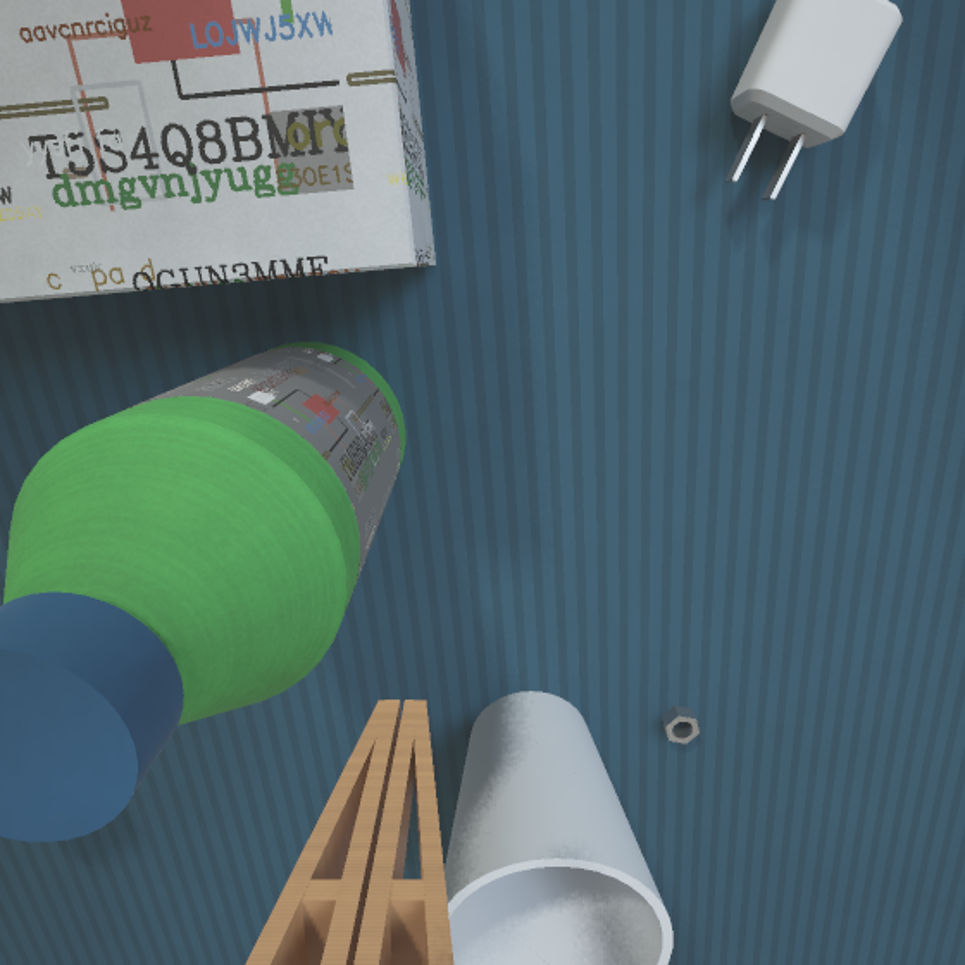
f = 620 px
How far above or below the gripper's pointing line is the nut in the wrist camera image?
Down by 4.8 inches.
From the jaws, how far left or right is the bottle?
Left by 1.4 inches.
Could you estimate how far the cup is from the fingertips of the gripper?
4.9 inches.
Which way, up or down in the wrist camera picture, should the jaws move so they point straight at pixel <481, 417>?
Up.
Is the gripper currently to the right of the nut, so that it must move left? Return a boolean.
False
